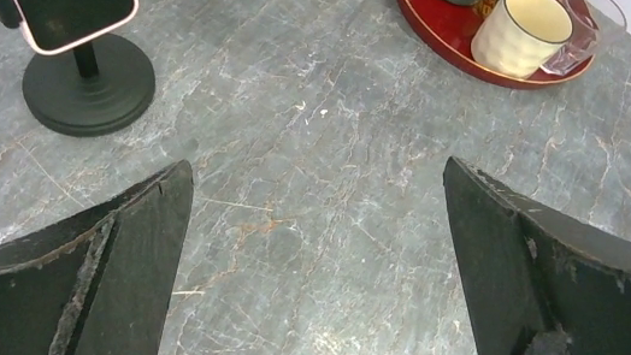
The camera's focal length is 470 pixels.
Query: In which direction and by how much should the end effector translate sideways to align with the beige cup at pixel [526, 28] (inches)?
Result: Right by 8.9 in
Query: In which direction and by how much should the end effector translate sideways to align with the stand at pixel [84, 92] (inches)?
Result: Left by 8.3 in
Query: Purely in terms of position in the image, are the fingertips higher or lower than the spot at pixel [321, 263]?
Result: Higher
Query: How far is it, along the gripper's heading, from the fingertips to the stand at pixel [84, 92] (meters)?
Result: Around 0.199 m
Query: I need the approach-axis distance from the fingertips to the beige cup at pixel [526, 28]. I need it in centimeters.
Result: Around 31.7 cm
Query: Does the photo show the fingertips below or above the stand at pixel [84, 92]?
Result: Below
